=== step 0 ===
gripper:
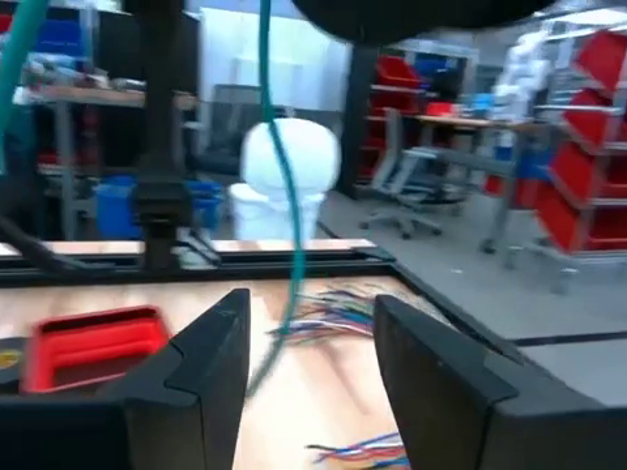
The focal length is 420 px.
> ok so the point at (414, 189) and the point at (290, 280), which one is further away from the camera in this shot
the point at (414, 189)
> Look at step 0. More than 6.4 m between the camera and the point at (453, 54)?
No
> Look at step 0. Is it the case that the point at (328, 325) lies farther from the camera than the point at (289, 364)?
Yes
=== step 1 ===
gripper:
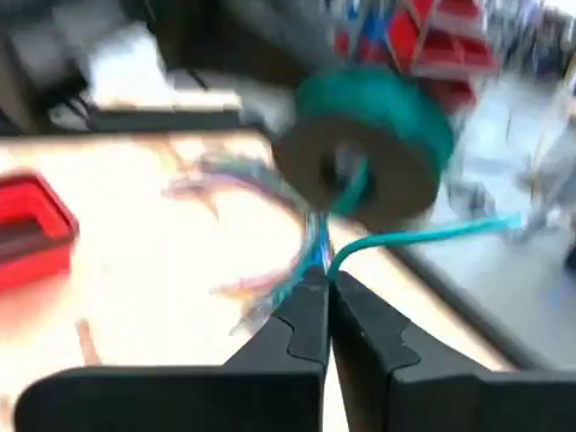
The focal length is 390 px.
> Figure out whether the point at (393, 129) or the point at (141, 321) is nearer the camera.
Going with the point at (393, 129).
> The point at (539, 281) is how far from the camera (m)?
The camera is 1.92 m from the point at (539, 281).
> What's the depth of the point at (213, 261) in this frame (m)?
It's about 0.42 m away.
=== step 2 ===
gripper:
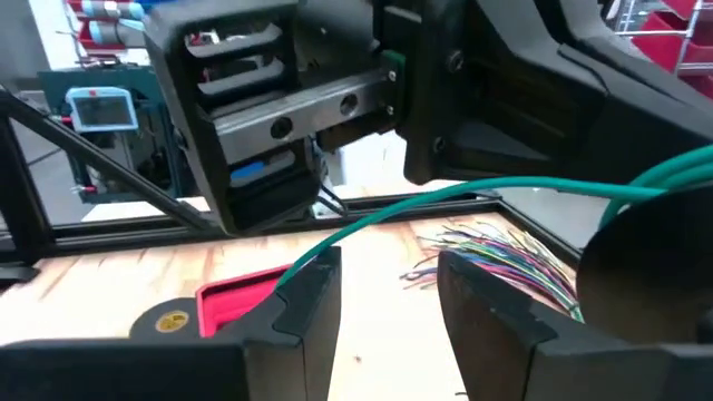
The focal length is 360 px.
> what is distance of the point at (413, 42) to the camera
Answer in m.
Estimated at 0.09 m.
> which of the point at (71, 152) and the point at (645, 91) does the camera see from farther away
The more distant is the point at (71, 152).
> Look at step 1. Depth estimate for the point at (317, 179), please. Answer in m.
The depth is 0.15 m.
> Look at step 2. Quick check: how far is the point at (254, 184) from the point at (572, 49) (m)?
I'd say 0.09 m.
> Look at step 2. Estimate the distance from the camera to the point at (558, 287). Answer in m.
Depth: 0.43 m.
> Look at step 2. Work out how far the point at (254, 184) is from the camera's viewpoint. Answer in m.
About 0.10 m from the camera.
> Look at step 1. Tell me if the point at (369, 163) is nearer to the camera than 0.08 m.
No
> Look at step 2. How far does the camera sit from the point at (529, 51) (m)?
About 0.09 m from the camera.
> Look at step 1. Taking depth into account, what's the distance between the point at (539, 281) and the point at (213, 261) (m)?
~2.04 m
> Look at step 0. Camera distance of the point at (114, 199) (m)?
Looks like 1.87 m.
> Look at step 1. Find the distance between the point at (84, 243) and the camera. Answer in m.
I'd estimate 0.39 m.
